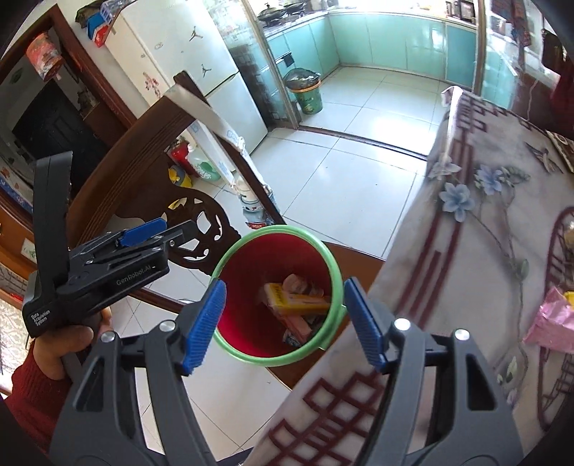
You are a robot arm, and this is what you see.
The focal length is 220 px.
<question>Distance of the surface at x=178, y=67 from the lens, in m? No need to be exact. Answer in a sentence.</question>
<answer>The surface at x=178, y=67 has a depth from the camera of 0.91m.</answer>
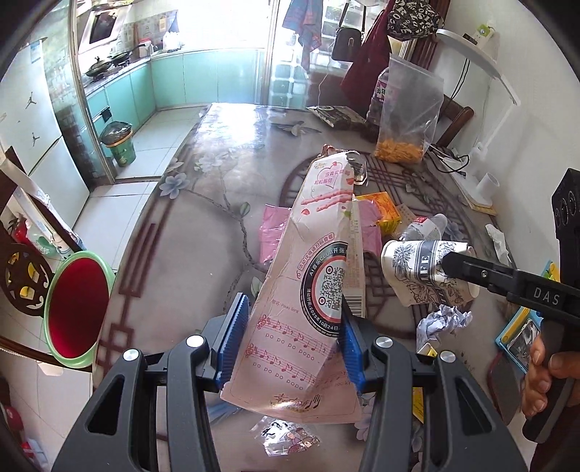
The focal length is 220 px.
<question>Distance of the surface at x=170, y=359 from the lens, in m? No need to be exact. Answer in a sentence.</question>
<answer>The surface at x=170, y=359 has a depth from the camera of 0.06m.</answer>
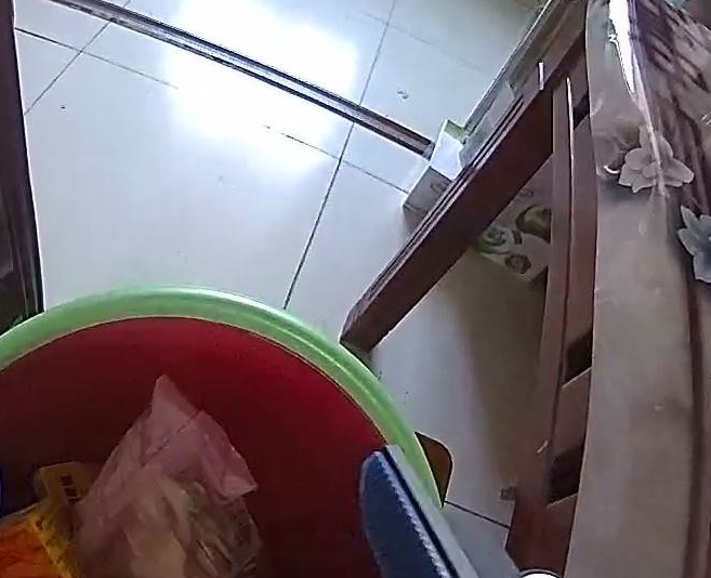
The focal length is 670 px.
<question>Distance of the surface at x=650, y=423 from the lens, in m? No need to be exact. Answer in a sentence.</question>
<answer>The surface at x=650, y=423 has a depth from the camera of 0.28m.</answer>
